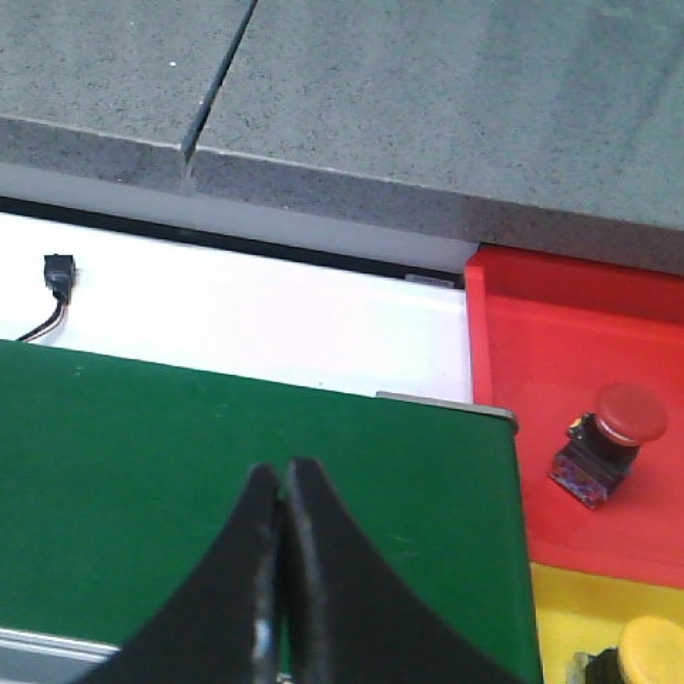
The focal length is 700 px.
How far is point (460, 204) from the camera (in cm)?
48.4
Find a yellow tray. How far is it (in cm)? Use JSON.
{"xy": [584, 612], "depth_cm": 38.0}
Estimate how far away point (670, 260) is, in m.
0.491
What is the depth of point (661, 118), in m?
0.571
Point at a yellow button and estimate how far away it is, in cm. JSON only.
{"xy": [657, 654], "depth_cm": 29.8}
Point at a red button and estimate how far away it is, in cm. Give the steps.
Location: (631, 416)
Opposite edges: (596, 414), (666, 414)
Span in the image = 666 - 596 = 70 px
Physical span ≈ 3.7 cm
Distance from the camera = focal length × physical span / span in the image = 700 × 3.7 / 70 = 37.0 cm
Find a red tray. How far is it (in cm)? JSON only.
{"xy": [562, 328], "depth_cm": 53.1}
